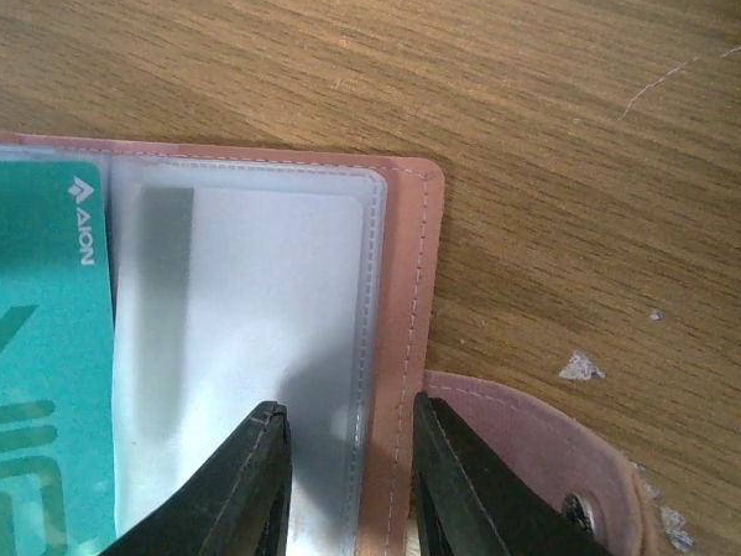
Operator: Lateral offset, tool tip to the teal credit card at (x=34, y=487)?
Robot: 67 millimeters to the left.
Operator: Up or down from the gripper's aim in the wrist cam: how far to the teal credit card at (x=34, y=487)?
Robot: 15 millimeters down.
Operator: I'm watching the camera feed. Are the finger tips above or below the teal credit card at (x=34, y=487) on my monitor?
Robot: Above.
